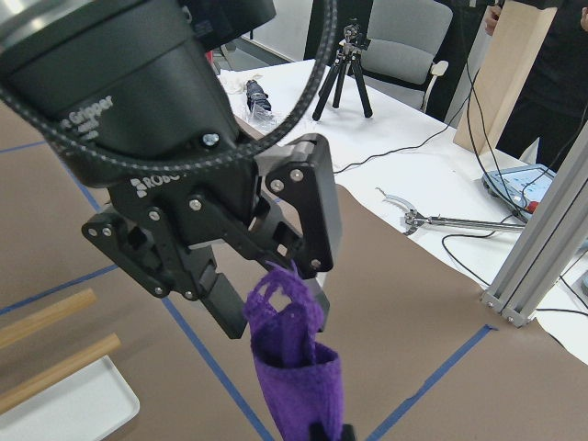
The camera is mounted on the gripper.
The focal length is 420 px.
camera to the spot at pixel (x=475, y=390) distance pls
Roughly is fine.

Approx. 0.52 metres

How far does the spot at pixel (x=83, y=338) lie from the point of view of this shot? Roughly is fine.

Approx. 0.52 metres

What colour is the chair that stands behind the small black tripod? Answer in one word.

Grey

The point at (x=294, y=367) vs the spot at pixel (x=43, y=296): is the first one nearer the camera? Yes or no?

Yes

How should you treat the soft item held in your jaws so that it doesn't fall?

Keep a steady grip and move slowly

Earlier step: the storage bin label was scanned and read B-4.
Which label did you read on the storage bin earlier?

B-4

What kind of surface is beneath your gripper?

It is a brown tabletop or covering marked with strips of blue tape.

